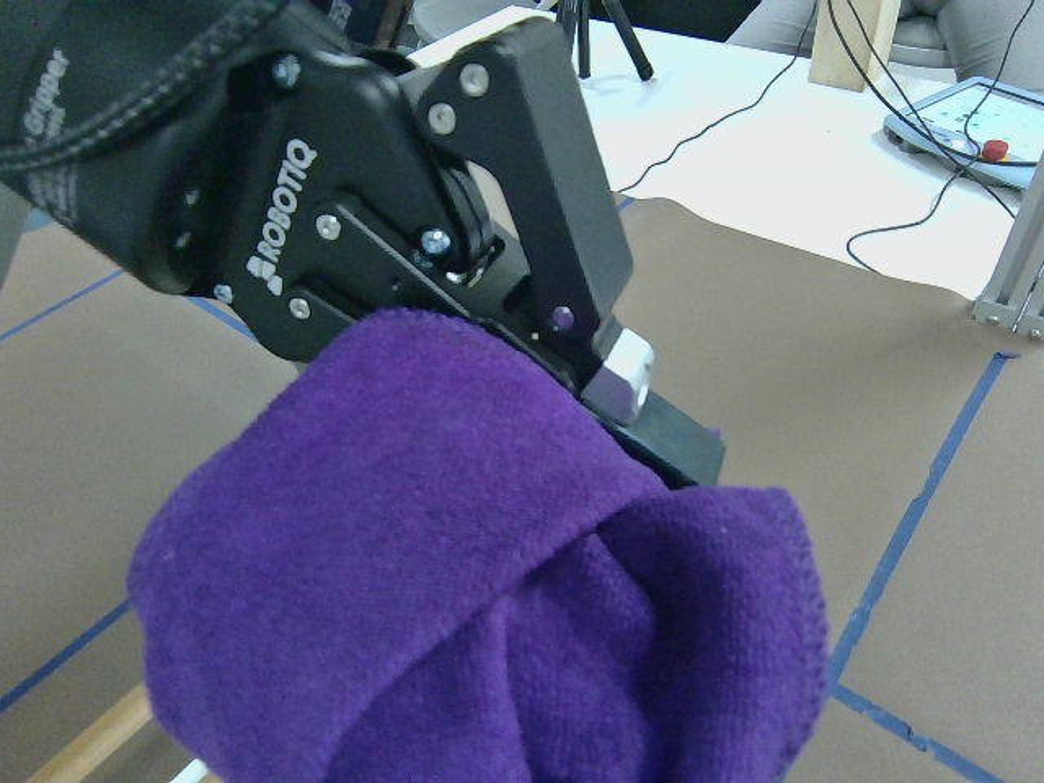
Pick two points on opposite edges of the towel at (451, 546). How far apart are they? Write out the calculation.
Actual size ~ 11.9 cm
Edges: (139, 546), (809, 546)
Apparent size = 809 - 139 = 670 px
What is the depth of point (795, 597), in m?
0.127
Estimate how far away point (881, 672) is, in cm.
44.5
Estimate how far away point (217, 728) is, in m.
0.120
